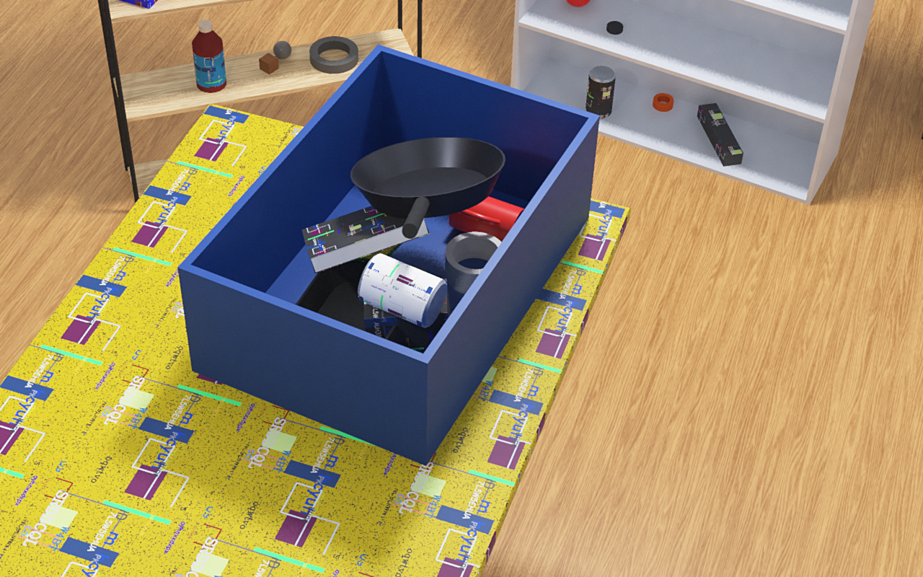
From the lens, the book at pixel (354, 237) is about 7.9 feet away.
Measured from the camera, the farther of the pan at pixel (428, 177) and the spot at (110, 91) is the spot at (110, 91).
The camera sees the can at pixel (402, 290) at a depth of 7.5 feet.
Of the spot at (634, 448) and the spot at (550, 105), the shallower in depth is the spot at (550, 105).
